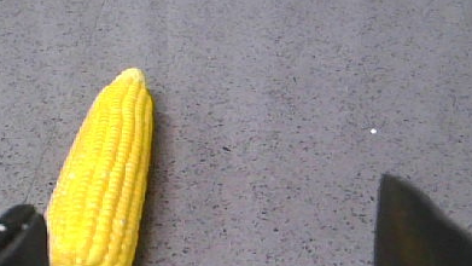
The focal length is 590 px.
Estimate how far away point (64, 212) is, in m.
0.306
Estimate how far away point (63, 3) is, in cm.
57.4
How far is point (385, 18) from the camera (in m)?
0.551
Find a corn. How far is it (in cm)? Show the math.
Location: (95, 203)
Endpoints: (59, 176), (145, 190)
Size in the image = sqrt((145 - 59)^2 + (190 - 176)^2) = 87 px
Real size ≈ 4.8 cm
Depth = focal length * real size / size in the image = 590 * 4.8 / 87 = 32.6 cm
